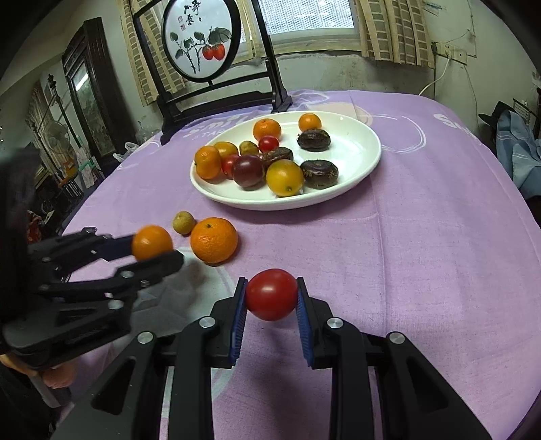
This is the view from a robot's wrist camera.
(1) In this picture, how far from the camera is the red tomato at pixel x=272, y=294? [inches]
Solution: 4.1in
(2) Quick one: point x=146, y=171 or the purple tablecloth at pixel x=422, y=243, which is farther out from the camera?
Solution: point x=146, y=171
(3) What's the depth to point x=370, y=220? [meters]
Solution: 0.184m
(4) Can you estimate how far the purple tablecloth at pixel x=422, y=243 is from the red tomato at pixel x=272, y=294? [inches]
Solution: 5.7in
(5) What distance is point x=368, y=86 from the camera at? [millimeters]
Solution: 777mm
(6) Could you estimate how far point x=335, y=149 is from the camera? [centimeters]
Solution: 27.2cm
